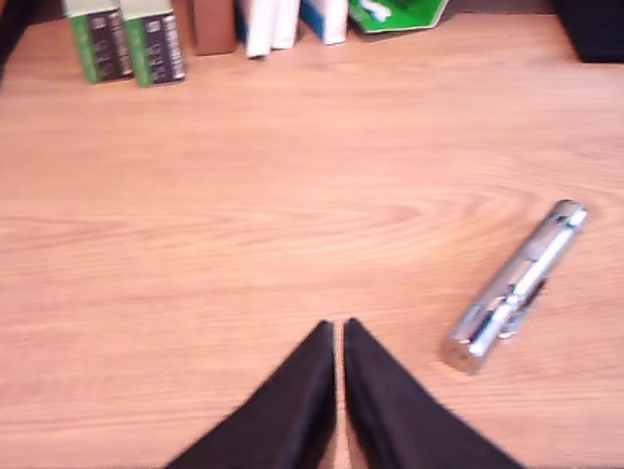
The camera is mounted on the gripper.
**Question:** Distance, the metallic laser pointer at <519, 285> to pixel <336, 100>?
**Answer:** 19.4 cm

**Question:** How far is pixel <248, 191> from pixel <200, 400>?
**Answer:** 13.0 cm

**Question:** Give the depth of pixel <229, 108> relative to the camera.
**Answer:** 42.3 cm

**Question:** How far do you reckon pixel <229, 108> is from pixel <605, 321>?
**Answer:** 25.5 cm

**Question:** Please tell me the depth of the metallic laser pointer at <519, 285> as seen from the camera.
**Answer:** 28.4 cm

**Question:** Pixel <248, 191> closer than pixel <200, 400>? (Y/N)
**Answer:** N

**Question:** Depth comparison between pixel <605, 321> and pixel <336, 100>: which is farther?
**Answer:** pixel <336, 100>

